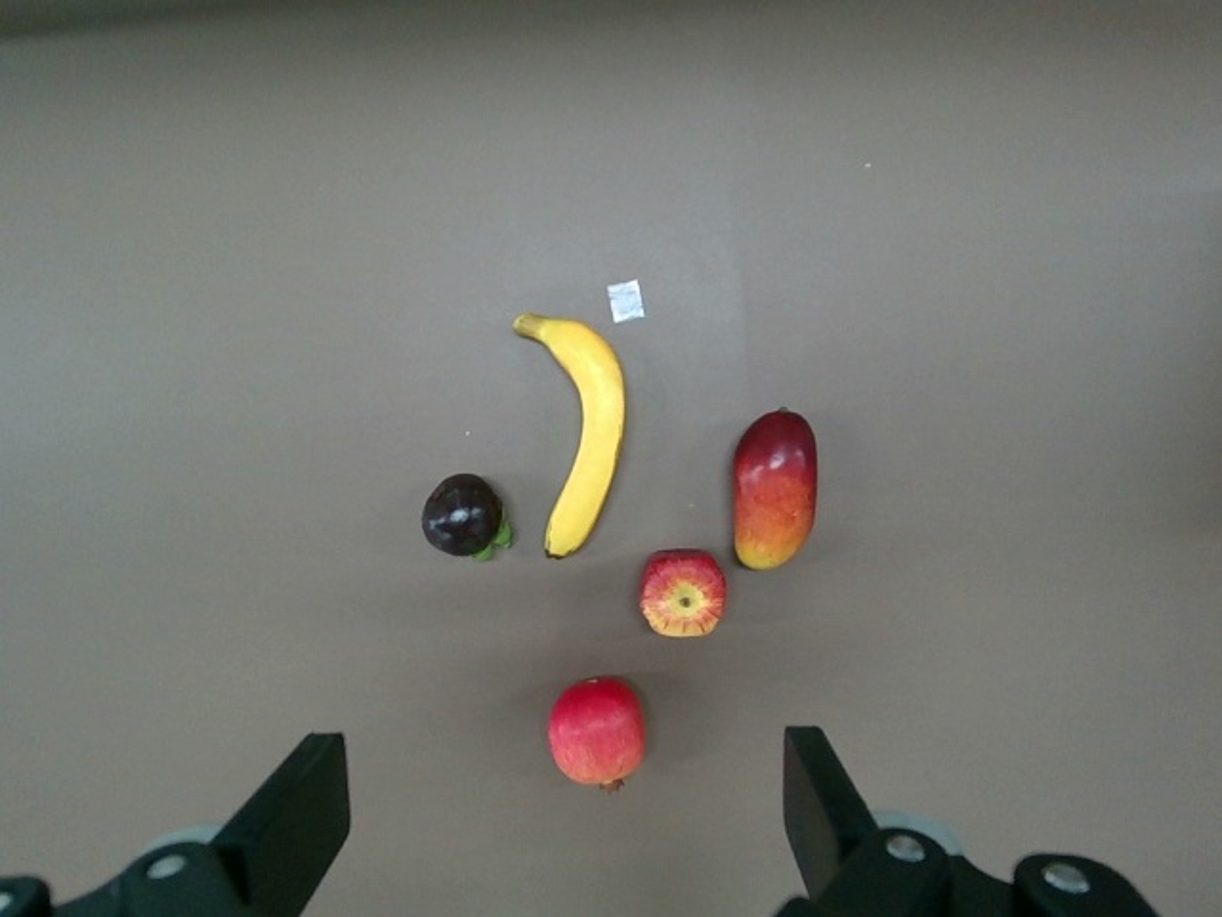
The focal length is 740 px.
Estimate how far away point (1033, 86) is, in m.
0.565
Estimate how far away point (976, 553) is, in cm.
59.6
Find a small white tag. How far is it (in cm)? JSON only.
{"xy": [625, 300], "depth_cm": 58.4}
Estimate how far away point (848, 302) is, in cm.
58.2
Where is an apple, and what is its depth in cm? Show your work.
Location: (684, 591)
Edge pixels: (640, 594), (726, 594)
Size in pixels = 726 - 640 = 86 px
Actual size ≈ 6.3 cm
Distance = focal length × actual size / size in pixels = 740 × 6.3 / 86 = 54.2 cm
